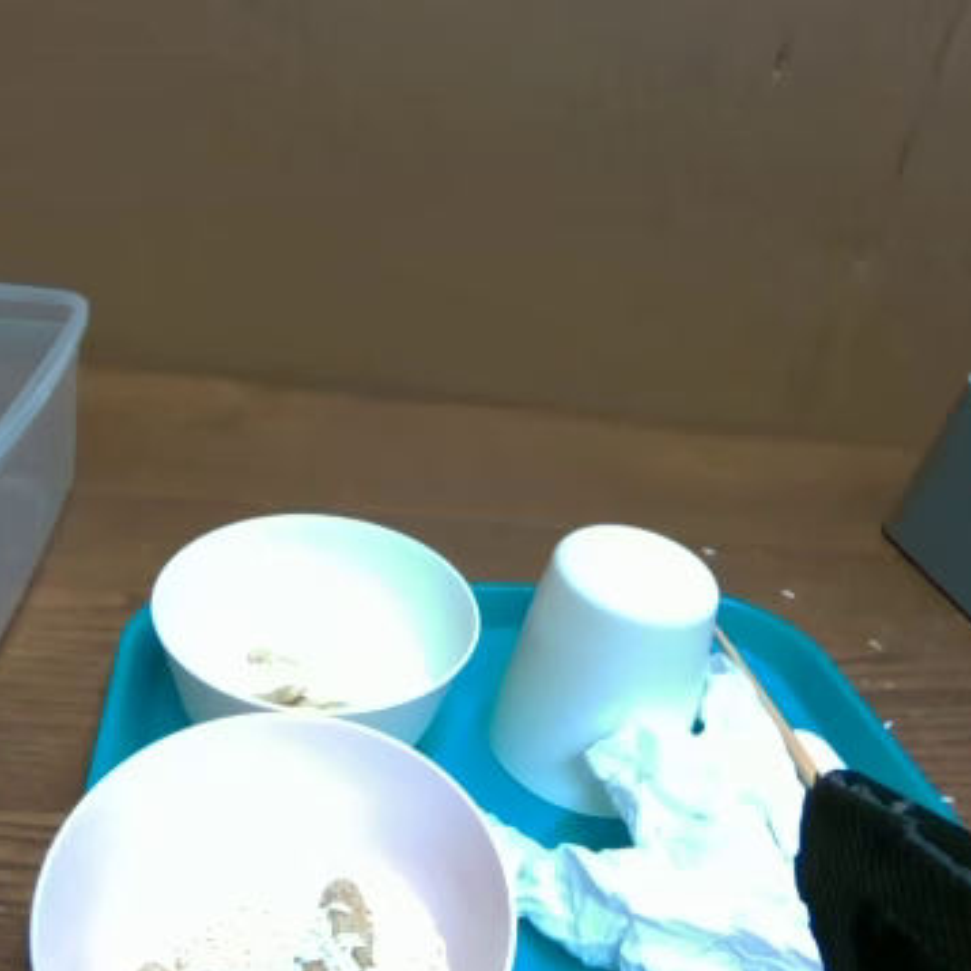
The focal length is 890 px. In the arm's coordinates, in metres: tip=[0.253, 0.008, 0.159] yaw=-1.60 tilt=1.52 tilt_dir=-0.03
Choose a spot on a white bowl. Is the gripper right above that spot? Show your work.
White bowl: pixel (267, 803)
Spot straight below the gripper: below the image
Gap right in the image ≈ -0.015 m
Gap up in the image ≈ 0.114 m
Image right, in the arm's axes = (cos(yaw), sin(yaw)) = (cos(-1.60), sin(-1.60)) = (-0.029, -1.000)
Image up, in the arm's axes = (-sin(yaw), cos(yaw)) = (1.000, -0.029)
Move = gap right × image right + gap up × image up = -0.015 × (-0.029, -1.000) + 0.114 × (1.000, -0.029) = (0.114, 0.012) m
Goal = tip + move = (0.253, 0.008) + (0.114, 0.012) = (0.367, 0.020) m
Distance to move = √(0.114² + 0.012²) = 0.115 m
Lined up (within 0.02 m)? 0.115 ≥ 0.02, so no
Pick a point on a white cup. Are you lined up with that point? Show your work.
White cup: pixel (613, 651)
Spot straight below the gripper: below the image
Gap right in the image ≈ 0.088 m
Gap up in the image ≈ 0.158 m
Image right, in the arm's axes = (cos(yaw), sin(yaw)) = (cos(-1.60), sin(-1.60)) = (-0.029, -1.000)
Image up, in the arm's axes = (-sin(yaw), cos(yaw)) = (1.000, -0.029)
Move = gap right × image right + gap up × image up = 0.088 × (-0.029, -1.000) + 0.158 × (1.000, -0.029) = (0.155, -0.093) m
Goal = tip + move = (0.253, 0.008) + (0.155, -0.093) = (0.408, -0.085) m
Distance to move = √(0.155² + (-0.093)²) = 0.181 m
Lined up (within 0.02 m)? 0.181 ≥ 0.02, so no
